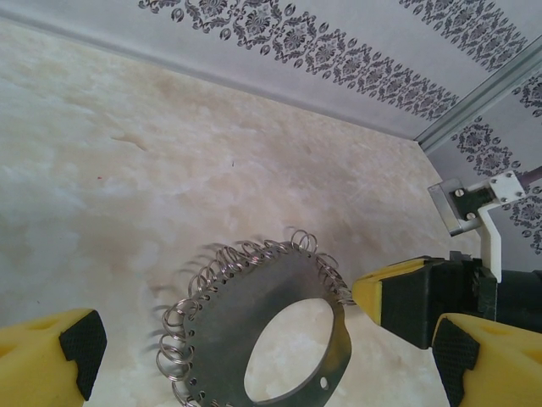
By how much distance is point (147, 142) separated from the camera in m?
0.29

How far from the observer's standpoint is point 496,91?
646 millimetres

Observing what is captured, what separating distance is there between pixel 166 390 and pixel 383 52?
51.7 centimetres

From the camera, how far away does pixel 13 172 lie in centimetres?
21.2

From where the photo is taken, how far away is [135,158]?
0.27 m

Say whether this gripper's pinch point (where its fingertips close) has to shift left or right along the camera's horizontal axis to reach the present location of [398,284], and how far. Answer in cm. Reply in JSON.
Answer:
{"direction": "right", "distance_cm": 9.9}

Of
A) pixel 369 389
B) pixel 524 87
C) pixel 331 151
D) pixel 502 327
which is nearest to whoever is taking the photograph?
pixel 502 327

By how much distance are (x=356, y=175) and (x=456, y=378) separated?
0.40 metres

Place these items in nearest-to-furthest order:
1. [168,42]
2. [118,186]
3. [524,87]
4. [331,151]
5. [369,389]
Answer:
[118,186] < [369,389] < [168,42] < [331,151] < [524,87]

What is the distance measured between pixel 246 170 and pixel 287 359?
0.592 feet

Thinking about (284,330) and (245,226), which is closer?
(284,330)

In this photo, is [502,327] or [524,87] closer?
[502,327]

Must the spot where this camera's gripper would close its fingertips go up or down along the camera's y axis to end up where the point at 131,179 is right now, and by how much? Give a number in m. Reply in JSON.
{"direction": "up", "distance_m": 0.055}

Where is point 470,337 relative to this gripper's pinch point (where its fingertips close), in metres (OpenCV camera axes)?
(0.048, -0.003, -0.015)

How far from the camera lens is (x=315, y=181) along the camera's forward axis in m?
0.40

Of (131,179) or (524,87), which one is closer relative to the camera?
(131,179)

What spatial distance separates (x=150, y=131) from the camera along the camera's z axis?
29.8 cm

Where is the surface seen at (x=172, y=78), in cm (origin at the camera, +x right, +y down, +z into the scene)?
(-10.0, -13.8, 35.7)

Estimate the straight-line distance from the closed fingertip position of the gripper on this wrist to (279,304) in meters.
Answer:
0.18

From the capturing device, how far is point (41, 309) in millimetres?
180

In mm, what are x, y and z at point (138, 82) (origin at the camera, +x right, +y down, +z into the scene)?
(-124, -121, 325)

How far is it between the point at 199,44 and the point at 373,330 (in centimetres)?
36.6

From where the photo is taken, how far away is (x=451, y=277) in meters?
0.24

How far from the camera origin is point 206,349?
217mm

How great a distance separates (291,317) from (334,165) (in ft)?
0.78

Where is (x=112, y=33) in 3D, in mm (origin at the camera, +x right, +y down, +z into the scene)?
(-161, -181, 347)

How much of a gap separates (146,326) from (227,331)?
0.06 metres
